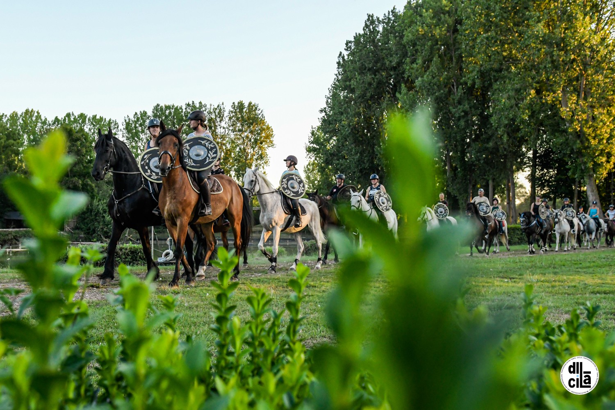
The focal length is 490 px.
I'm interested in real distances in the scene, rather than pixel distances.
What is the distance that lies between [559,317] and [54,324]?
6.34 m

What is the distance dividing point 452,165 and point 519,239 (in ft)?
20.8

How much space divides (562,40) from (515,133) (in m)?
7.94

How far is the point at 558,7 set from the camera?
26.6m

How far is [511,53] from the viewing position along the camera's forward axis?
2977 cm

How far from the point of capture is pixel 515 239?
30250 millimetres

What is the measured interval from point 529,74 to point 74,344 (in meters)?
30.6

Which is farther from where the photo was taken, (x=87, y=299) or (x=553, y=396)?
(x=87, y=299)

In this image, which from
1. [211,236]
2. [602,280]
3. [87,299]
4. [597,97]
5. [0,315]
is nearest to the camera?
[0,315]

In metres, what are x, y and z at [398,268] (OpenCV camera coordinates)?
(0.06, 0.04, 0.32)

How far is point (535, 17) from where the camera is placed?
26969 millimetres

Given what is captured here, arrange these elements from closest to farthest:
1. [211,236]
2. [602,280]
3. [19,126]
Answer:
[602,280] < [211,236] < [19,126]

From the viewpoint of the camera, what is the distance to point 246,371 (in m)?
1.26

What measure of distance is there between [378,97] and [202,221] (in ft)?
101

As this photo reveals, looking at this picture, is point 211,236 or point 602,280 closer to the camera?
point 602,280

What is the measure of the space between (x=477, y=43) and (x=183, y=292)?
27.4m

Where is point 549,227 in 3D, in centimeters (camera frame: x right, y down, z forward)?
(1047, 97, 2133)

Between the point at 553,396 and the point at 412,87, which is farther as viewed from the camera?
the point at 412,87

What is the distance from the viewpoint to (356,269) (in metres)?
0.35

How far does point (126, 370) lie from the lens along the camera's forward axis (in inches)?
26.7

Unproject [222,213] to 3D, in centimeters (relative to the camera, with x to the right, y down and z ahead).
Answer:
(-192, 19, 1109)

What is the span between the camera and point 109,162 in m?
9.67

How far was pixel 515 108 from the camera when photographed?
2892 cm
